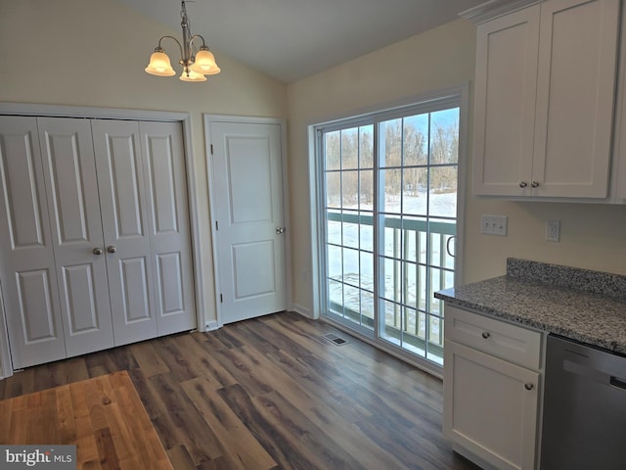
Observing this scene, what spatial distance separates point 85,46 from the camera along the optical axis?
328 cm

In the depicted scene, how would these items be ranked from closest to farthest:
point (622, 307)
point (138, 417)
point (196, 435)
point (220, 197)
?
1. point (138, 417)
2. point (622, 307)
3. point (196, 435)
4. point (220, 197)

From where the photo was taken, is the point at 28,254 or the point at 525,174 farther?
the point at 28,254

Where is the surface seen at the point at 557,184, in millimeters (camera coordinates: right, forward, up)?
(1143, 1894, 236)

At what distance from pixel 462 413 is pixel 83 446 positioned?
67.7 inches

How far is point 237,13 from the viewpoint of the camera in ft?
10.2

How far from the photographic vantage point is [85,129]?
3350mm

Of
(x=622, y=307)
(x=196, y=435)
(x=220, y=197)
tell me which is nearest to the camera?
(x=622, y=307)

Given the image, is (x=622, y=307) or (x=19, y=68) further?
(x=19, y=68)

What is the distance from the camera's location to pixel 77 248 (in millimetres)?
3424

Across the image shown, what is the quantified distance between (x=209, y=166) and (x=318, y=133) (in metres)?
1.12

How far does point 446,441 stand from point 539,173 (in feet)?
5.03

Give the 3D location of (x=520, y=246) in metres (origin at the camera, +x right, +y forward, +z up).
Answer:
(1.22, 2.37, -0.07)

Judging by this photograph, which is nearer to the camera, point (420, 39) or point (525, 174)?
point (525, 174)

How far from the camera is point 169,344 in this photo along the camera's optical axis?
3.76 meters

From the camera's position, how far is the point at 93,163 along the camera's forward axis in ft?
11.2

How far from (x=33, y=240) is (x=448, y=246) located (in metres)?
3.23

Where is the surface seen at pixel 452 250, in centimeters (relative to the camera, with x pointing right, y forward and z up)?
(98, 283, -11)

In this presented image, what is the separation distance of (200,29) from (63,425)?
3.26m

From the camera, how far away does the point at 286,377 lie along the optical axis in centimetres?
308

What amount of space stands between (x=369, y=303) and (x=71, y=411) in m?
2.75

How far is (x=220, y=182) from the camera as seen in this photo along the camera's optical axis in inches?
158

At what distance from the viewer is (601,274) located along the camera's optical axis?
2016 millimetres
